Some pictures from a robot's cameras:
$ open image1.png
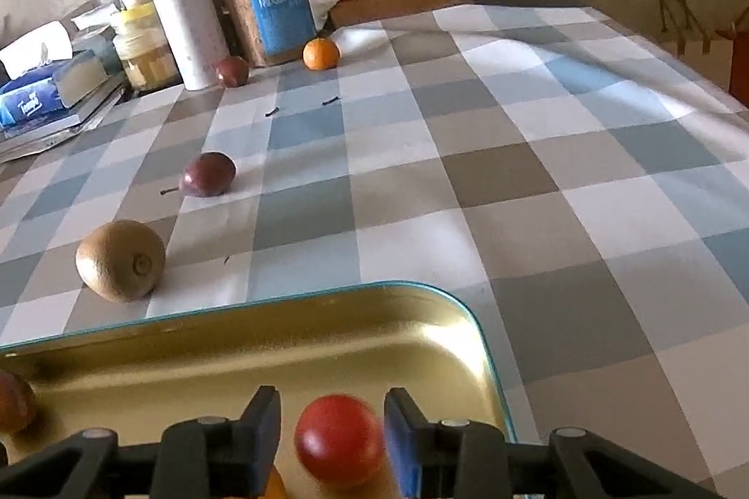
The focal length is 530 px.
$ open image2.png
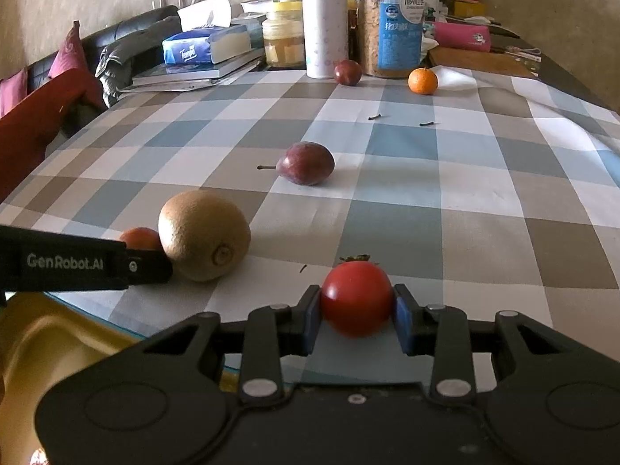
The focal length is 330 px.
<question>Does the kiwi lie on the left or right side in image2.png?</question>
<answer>left</answer>
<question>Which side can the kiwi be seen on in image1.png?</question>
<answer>left</answer>
